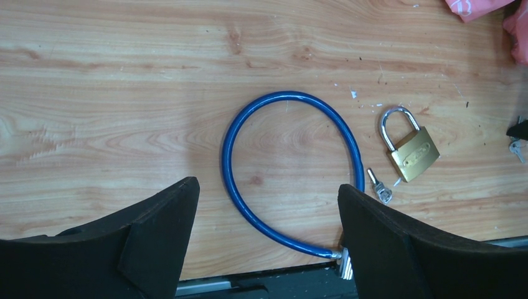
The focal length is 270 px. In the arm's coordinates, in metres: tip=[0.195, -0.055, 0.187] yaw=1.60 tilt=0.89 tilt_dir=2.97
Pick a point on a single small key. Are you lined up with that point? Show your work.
Single small key: pixel (378, 185)
Where the gripper would land if it went straight down: (234, 165)
Gap right in the image ≈ 0.196 m
Gap up in the image ≈ -0.029 m
Image right, in the arm's axes = (cos(yaw), sin(yaw)) = (cos(1.60), sin(1.60)) = (-0.029, 1.000)
Image up, in the arm's axes = (-sin(yaw), cos(yaw)) = (-1.000, -0.029)
Move = gap right · image right + gap up · image up = 0.196 · (-0.029, 1.000) + (-0.029) · (-1.000, -0.029) = (0.023, 0.197) m
Goal = tip + move = (0.195, -0.055) + (0.023, 0.197) = (0.218, 0.142) m
Distance to move = √(0.023² + 0.197²) = 0.198 m
Lined up (within 0.02 m)? 0.198 ≥ 0.02, so no
